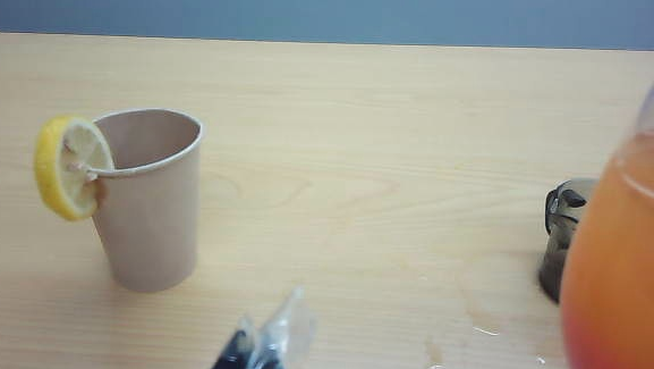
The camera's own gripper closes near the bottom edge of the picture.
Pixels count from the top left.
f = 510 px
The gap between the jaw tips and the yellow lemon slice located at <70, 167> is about nineteen centimetres.
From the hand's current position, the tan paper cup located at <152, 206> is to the left.
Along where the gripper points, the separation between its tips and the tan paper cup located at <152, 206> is sixteen centimetres.
